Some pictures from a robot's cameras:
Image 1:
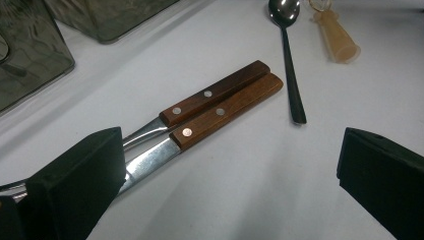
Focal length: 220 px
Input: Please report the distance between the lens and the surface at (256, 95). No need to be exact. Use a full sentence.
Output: The camera is separated from the surface at (256, 95) by 16 cm.
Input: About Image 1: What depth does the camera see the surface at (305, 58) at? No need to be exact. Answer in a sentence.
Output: The distance from the camera to the surface at (305, 58) comes out to 21 cm.
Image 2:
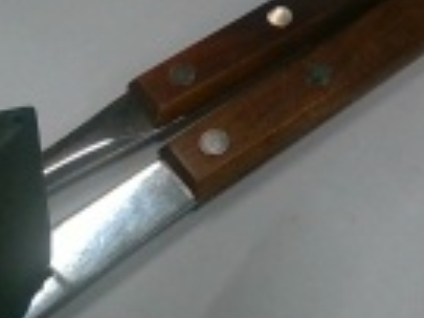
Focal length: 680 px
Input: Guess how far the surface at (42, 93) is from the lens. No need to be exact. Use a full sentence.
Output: In camera coordinates, the surface at (42, 93) has a depth of 16 cm.
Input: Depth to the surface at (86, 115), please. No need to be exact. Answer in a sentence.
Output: The distance from the camera to the surface at (86, 115) comes out to 16 cm.
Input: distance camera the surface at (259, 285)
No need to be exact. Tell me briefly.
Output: The camera depth at the surface at (259, 285) is 13 cm.
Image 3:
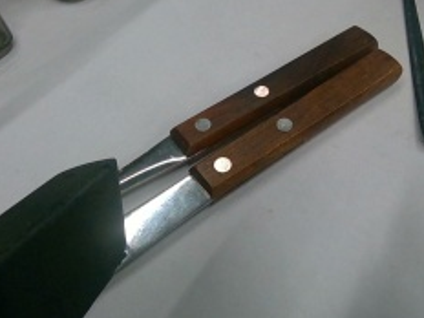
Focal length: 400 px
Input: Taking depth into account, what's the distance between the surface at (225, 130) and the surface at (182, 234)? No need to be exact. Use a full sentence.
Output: The segment joining the surface at (225, 130) and the surface at (182, 234) has a length of 4 cm.
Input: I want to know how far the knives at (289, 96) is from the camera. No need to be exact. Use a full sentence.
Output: The z-distance from the camera to the knives at (289, 96) is 15 cm.
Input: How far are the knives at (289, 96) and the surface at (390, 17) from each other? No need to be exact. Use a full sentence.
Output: distance from the knives at (289, 96) to the surface at (390, 17) is roughly 8 cm
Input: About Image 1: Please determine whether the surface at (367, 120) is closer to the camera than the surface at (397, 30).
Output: yes
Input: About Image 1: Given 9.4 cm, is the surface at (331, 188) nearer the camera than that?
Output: no
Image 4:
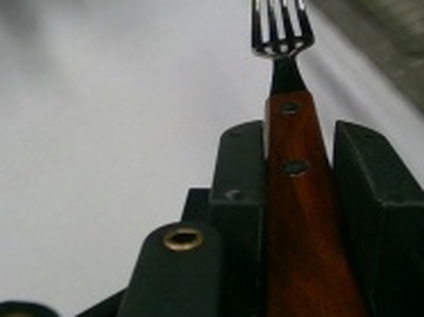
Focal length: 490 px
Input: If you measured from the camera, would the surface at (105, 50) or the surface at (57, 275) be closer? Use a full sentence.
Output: Between the surface at (105, 50) and the surface at (57, 275), the one more in the foreground is the surface at (57, 275).
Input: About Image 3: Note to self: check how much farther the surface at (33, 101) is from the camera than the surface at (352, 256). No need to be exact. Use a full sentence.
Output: Relative to the camera, the surface at (33, 101) is deeper than the surface at (352, 256) by 5 cm.
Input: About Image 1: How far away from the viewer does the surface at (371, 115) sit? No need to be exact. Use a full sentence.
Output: The camera sees the surface at (371, 115) at a depth of 17 cm.
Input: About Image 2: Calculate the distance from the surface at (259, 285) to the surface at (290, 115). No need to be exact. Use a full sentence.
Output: The segment joining the surface at (259, 285) and the surface at (290, 115) has a length of 3 cm.
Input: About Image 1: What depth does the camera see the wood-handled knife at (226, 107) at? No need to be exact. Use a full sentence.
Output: The photo places the wood-handled knife at (226, 107) at a depth of 15 cm.
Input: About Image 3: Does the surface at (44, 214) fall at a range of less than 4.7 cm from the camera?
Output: no
